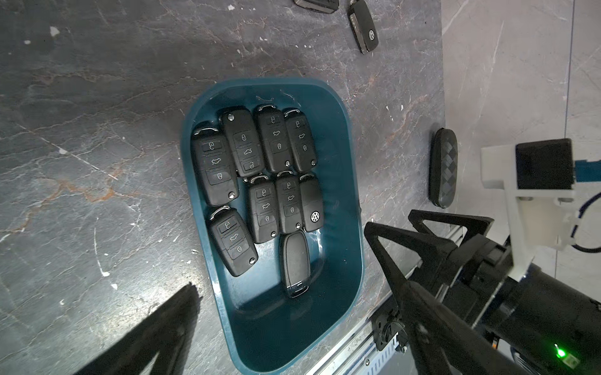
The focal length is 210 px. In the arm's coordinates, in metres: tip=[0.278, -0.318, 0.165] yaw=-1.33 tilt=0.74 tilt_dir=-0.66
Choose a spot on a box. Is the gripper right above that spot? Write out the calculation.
Box: at (342, 194)
Going straight down, the gripper lands at: (220, 233)
Gap right in the picture ~ 0.132 m
Gap up in the picture ~ 0.028 m
Picture right, in the arm's axes = (cos(yaw), sin(yaw)) = (cos(-1.33), sin(-1.33)) = (0.238, -0.971)
Picture up, in the arm's axes = (-sin(yaw), cos(yaw)) = (0.971, 0.238)
Move = gap right * picture right + gap up * picture up = 0.132 * (0.238, -0.971) + 0.028 * (0.971, 0.238) = (0.059, -0.122) m
Target = tip + move = (0.278, -0.318) + (0.059, -0.122) = (0.337, -0.440) m
Distance to move = sqrt(0.059**2 + (-0.122)**2) = 0.136 m
Lined up (within 0.02 m)? 0.136 >= 0.02, so no
